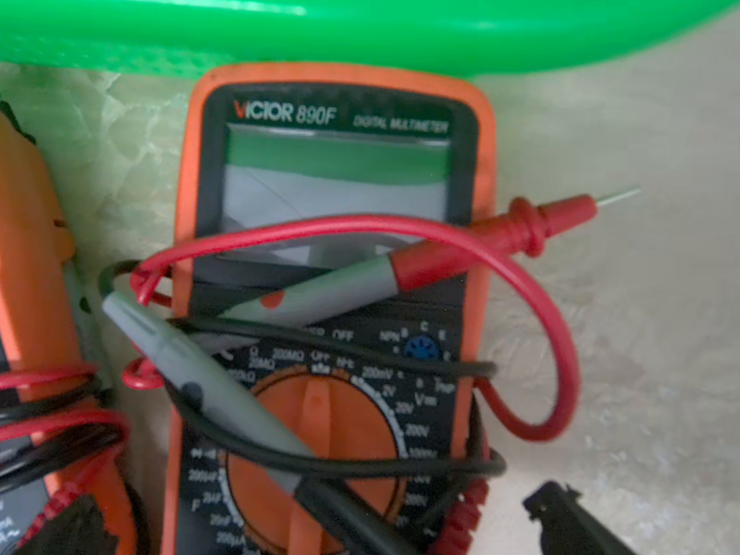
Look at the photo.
Is moving up or moving down in the wrist cam view what aims the gripper at the multimeter seen at (x=309, y=140)? Answer: Up.
how far ahead of the gripper tips is the multimeter seen at (x=309, y=140) along its axis
Use inches. Answer: 2.1 inches.
